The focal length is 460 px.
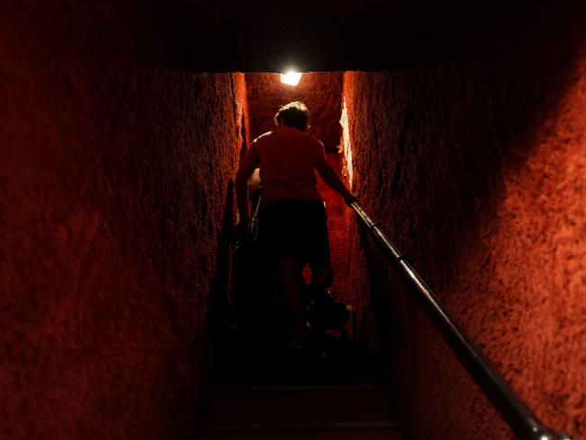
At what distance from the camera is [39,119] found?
79 centimetres

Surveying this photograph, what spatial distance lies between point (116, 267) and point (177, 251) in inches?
24.1

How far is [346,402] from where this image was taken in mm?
2082

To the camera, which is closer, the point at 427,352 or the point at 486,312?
the point at 486,312

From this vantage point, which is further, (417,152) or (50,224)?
(417,152)

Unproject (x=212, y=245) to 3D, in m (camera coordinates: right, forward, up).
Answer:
(-0.43, 2.49, -0.14)

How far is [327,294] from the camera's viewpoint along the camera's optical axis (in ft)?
8.93

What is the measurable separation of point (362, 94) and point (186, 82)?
5.89ft

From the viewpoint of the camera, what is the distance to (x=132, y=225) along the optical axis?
122cm

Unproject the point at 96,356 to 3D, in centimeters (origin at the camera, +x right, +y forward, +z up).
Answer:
(-40, 97, -28)

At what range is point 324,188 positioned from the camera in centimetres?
507

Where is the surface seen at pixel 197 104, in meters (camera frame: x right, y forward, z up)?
(-0.46, 2.24, 0.56)

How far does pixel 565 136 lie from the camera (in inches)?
31.0

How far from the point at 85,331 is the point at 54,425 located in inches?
7.0

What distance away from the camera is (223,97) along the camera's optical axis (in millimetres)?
3190

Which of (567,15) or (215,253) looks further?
(215,253)

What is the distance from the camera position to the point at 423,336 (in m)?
1.67

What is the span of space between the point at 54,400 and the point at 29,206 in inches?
13.0

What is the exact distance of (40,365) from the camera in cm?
76

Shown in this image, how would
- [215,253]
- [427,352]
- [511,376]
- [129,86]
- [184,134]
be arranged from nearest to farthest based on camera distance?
[511,376] → [129,86] → [427,352] → [184,134] → [215,253]

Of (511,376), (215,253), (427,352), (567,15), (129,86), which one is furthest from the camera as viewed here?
(215,253)

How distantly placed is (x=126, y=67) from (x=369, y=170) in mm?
2072

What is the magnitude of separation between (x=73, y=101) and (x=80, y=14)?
191 millimetres
